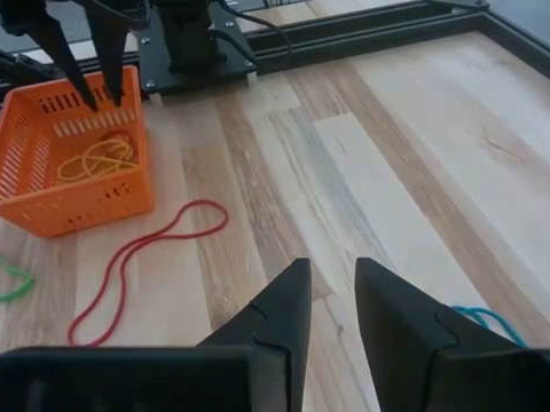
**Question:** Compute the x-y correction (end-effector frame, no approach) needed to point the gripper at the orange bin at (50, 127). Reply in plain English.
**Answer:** Shift 24.9cm to the left and 0.5cm up.

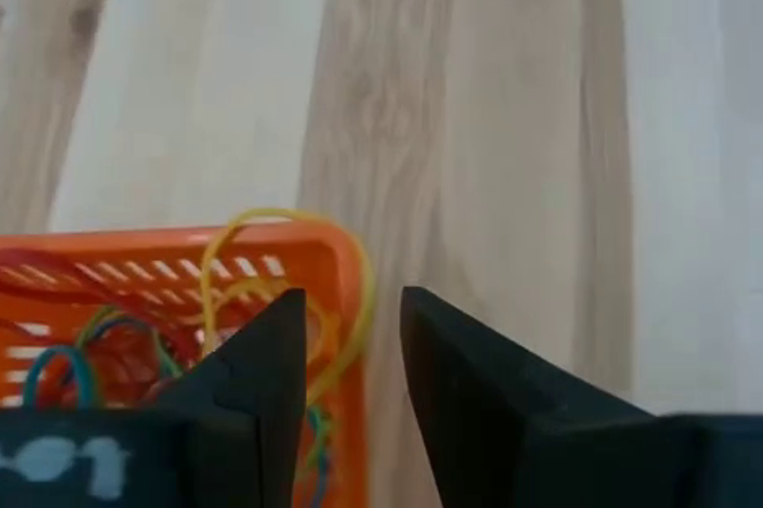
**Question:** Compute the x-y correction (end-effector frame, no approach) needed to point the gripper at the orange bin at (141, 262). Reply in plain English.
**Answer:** Shift 5.1cm to the left and 0.2cm up.

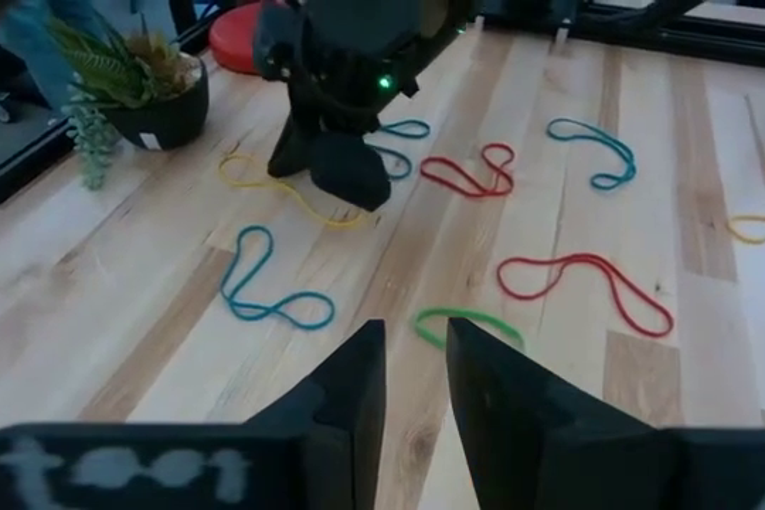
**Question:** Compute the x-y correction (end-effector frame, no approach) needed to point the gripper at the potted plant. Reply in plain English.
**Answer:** Shift 20.7cm to the left and 6.4cm up.

